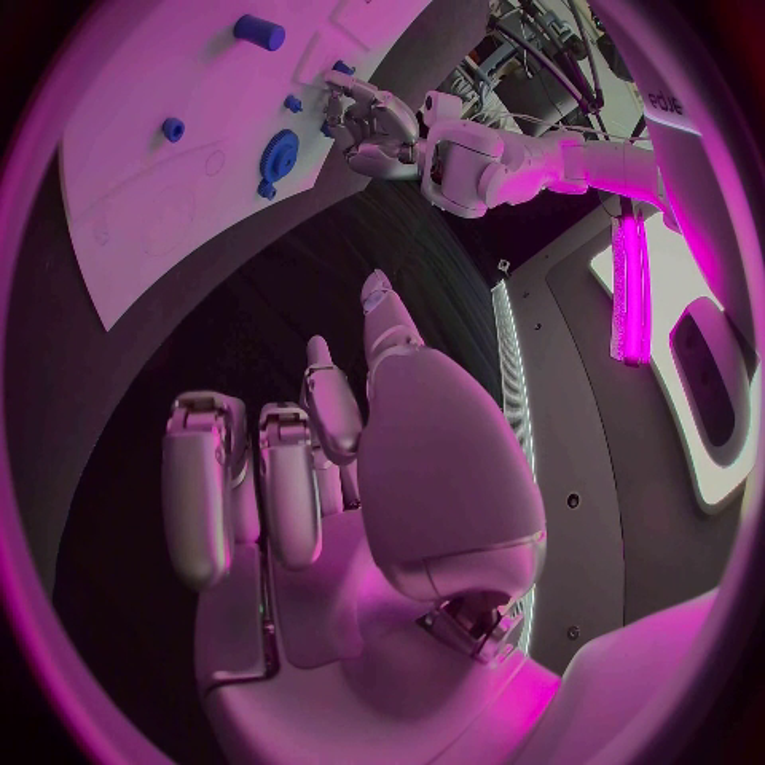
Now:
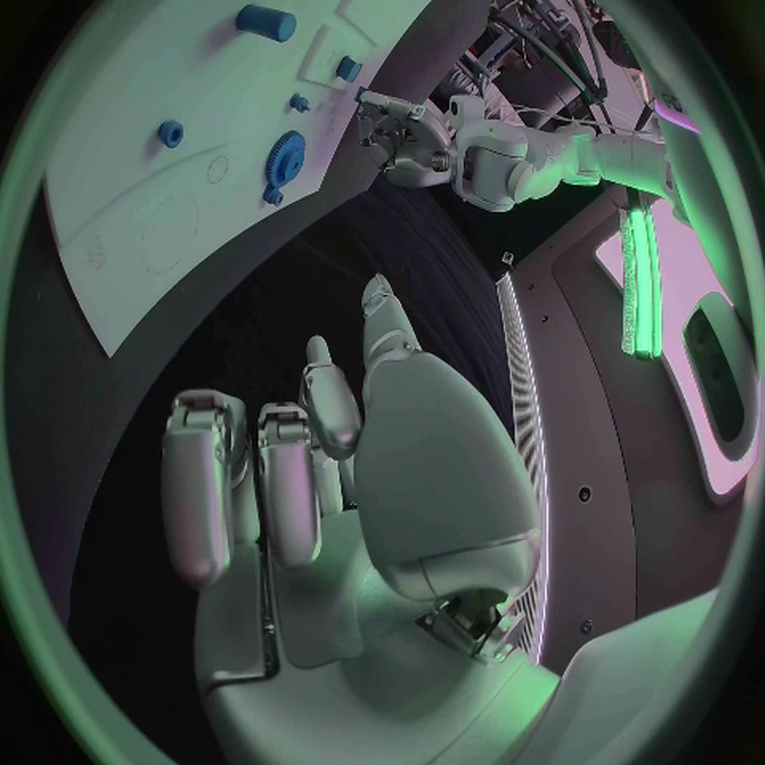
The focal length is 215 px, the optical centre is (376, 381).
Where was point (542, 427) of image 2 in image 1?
[532, 435]
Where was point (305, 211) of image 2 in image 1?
[299, 207]
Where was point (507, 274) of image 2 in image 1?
[502, 282]
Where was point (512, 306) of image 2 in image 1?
[506, 312]
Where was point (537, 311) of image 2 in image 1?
[531, 319]
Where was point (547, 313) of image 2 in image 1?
[540, 320]
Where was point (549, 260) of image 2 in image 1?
[543, 269]
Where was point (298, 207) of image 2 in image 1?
[292, 203]
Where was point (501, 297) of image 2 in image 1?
[495, 304]
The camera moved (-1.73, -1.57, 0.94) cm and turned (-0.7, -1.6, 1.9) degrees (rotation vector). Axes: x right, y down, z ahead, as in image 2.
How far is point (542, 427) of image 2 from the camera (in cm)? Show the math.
Match in image 1: (532, 435)
Lens distortion: too large to triangulate
Estimated depth ≈ 133.5 cm
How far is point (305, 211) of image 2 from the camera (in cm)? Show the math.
Match in image 1: (299, 207)
Lens distortion: too large to triangulate
Estimated depth ≈ 37.9 cm
